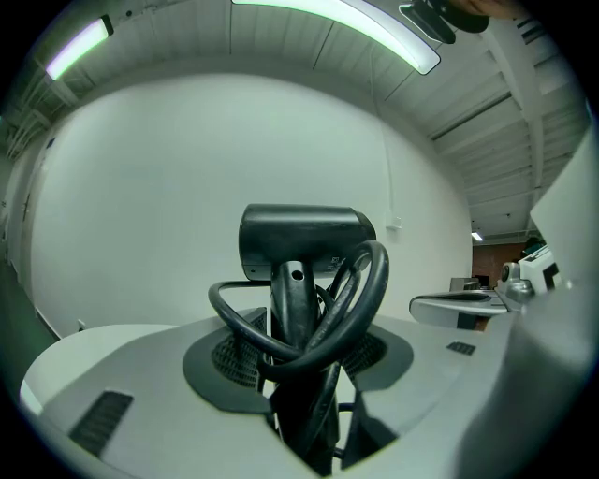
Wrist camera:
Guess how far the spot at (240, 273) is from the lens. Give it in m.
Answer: 0.509
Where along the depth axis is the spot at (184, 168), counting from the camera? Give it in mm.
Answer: 483
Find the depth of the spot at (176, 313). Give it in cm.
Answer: 42.1
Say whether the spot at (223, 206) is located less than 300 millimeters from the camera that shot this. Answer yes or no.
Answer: no
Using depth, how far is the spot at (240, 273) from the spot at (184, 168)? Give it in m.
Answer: 0.523
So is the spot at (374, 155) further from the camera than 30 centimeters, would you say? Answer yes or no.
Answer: yes
